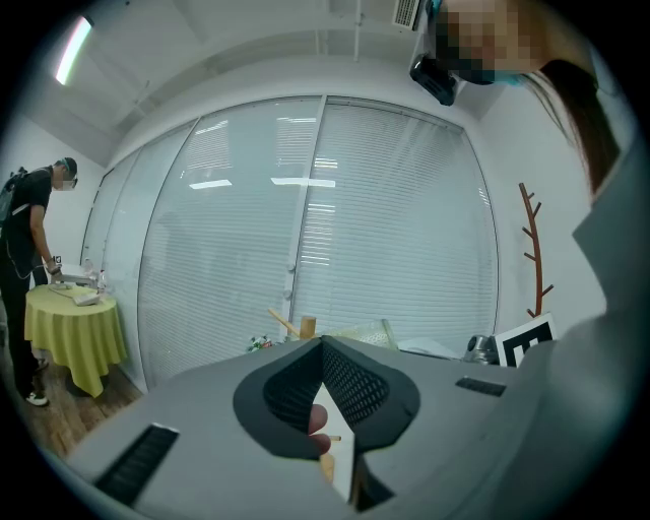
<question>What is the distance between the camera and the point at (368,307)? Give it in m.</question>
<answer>Around 0.59 m.</answer>
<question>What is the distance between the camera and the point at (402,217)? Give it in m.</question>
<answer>Around 0.63 m.</answer>
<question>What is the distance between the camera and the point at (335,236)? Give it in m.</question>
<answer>Around 0.64 m.</answer>
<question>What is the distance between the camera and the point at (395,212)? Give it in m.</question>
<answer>Around 0.64 m.</answer>
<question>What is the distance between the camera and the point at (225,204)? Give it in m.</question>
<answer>Around 0.67 m.</answer>
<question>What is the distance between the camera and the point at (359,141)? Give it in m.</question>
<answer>Around 0.70 m.</answer>
